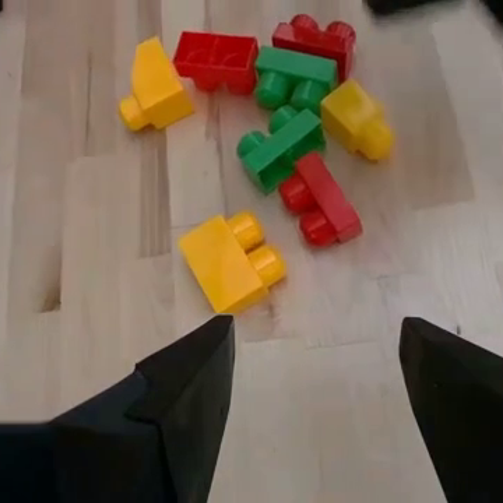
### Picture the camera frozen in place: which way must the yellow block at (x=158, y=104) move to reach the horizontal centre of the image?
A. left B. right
B.

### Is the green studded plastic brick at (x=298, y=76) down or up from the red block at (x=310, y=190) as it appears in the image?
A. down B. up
B.

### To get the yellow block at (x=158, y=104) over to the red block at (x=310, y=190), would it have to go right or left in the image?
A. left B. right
B.

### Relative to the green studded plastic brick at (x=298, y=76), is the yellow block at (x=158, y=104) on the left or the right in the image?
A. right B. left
B.

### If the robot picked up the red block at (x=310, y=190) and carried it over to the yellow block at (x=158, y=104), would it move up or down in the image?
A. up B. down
A.

